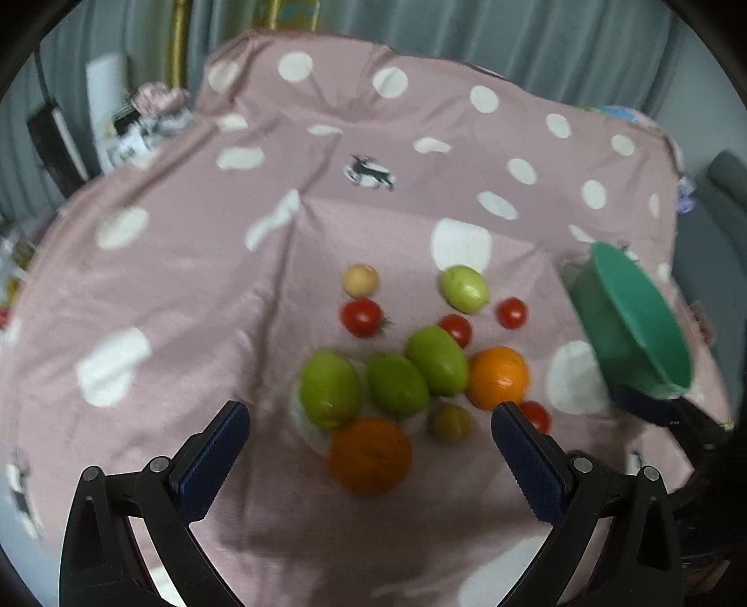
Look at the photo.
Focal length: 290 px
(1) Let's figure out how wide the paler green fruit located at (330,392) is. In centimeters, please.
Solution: 3.4cm
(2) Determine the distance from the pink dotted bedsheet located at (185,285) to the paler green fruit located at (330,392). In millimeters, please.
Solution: 157mm
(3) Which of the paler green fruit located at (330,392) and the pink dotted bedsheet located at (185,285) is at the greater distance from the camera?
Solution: the pink dotted bedsheet
